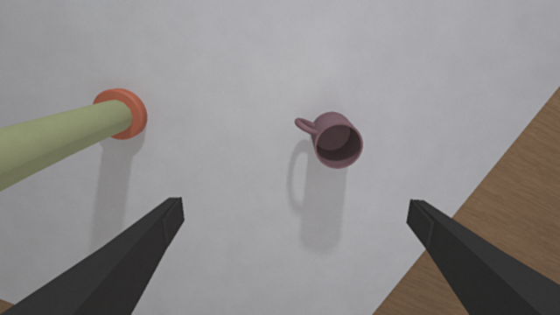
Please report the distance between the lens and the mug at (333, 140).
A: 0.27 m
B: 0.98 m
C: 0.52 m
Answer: C
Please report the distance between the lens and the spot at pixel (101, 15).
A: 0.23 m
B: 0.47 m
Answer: B
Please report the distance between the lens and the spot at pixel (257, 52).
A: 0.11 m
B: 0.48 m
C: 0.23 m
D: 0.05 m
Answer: B
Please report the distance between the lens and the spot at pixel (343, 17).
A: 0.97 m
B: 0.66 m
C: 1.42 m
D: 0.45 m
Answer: D
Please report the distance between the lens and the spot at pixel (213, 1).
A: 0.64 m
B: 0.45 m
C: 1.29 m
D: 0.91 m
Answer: B
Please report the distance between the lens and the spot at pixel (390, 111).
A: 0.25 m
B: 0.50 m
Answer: B
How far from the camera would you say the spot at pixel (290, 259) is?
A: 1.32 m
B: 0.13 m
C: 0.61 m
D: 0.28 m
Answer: C
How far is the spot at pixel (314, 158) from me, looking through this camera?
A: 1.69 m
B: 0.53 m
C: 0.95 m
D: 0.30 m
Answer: B
